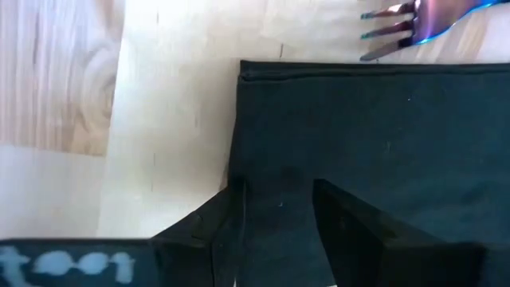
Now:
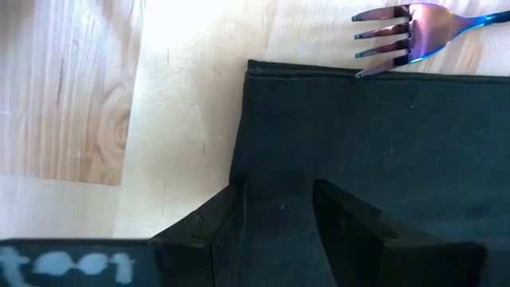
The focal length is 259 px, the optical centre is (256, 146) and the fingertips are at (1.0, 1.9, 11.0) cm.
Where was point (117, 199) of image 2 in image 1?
[103, 171]
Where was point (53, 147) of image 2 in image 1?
[31, 112]
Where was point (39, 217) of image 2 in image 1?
[18, 188]
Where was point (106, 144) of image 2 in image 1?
[89, 112]
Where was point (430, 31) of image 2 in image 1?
[437, 11]
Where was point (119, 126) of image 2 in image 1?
[104, 92]
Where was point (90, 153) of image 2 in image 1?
[72, 121]
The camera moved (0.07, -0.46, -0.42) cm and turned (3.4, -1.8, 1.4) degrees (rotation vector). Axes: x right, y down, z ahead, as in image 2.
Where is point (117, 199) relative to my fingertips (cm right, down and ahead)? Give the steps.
Same point in image 1: (103, 171)
Lens distortion: small
Without the rotation = (103, 171) rotated by (-3.4, 1.8, -1.4) degrees = (113, 190)
Shift in y = 190 - 199 = -9 px, too small to triangulate
Depth ≈ 10.1 cm
Right of the camera = (x - centre x) * depth / focal length = (117 - 256) * 10.1 / 259 = -5.4 cm
Down from the camera = (y - centre y) * depth / focal length = (199 - 146) * 10.1 / 259 = 2.1 cm
From the fingertips = (right, down, depth) - fingertips = (-5.4, 2.1, 10.1) - (1.0, 1.9, 11.0) = (-6.4, 0.2, -0.9) cm
Would closing now pinch that exact spot? no
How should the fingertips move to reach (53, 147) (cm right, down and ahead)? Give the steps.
Same point in image 1: (31, 112)
Lens distortion: small
Without the rotation = (31, 112) rotated by (-3.4, 1.8, -1.4) degrees = (45, 133)
Shift in y = 133 - 147 = -14 px
Pixels from centre = 133 - 146 = -13 px
Depth = (focal length * move down - pixels from centre * move ahead) / shift = (259 * (-0.46) - (-13) * (-0.42)) / (-14) = (-119.14 - 5.46) / (-14) = -124.6 / (-14) = 8.9 cm
Right of the camera = (x - centre x) * depth / focal length = (53 - 256) * 8.9 / 259 = -7.0 cm
Down from the camera = (y - centre y) * depth / focal length = (147 - 146) * 8.9 / 259 = 0.0 cm
From the fingertips = (right, down, depth) - fingertips = (-7.0, 0.0, 8.9) - (1.0, 1.9, 11.0) = (-8.0, -1.9, -2.1) cm
Would closing now pinch that exact spot? no
